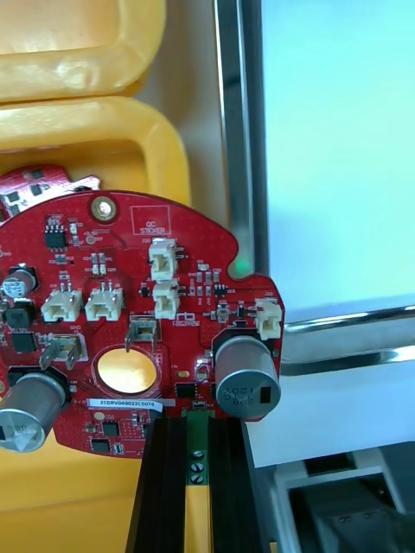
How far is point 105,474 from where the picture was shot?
26.8cm

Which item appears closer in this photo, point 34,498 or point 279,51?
point 279,51

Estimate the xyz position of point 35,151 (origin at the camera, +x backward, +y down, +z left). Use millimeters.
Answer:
(-148, -51, 72)

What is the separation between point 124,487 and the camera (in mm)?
273

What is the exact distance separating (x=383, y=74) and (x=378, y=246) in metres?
0.102

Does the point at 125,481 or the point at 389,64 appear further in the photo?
the point at 125,481

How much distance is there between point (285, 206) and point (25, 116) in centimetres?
14.6

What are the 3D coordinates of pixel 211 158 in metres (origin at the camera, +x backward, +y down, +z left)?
(-0.198, -0.064, -0.007)

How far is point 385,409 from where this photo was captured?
27.7 centimetres

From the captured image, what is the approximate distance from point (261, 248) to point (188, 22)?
129mm

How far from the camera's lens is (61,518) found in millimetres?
268

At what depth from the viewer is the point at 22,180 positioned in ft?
0.595

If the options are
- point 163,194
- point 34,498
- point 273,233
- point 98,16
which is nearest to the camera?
point 163,194

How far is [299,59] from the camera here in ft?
0.599

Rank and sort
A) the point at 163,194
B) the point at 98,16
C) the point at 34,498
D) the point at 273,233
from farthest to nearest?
the point at 34,498
the point at 273,233
the point at 98,16
the point at 163,194

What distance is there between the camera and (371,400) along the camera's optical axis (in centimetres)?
27.3

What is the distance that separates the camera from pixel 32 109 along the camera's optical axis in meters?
0.123

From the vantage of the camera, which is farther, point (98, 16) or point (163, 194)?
point (98, 16)

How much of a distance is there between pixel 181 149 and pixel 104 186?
0.258 feet

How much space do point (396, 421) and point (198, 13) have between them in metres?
0.328

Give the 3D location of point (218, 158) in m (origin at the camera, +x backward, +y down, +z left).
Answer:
(-0.198, -0.064, -0.011)

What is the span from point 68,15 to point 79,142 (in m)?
0.089

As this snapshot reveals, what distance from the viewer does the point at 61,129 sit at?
0.413ft
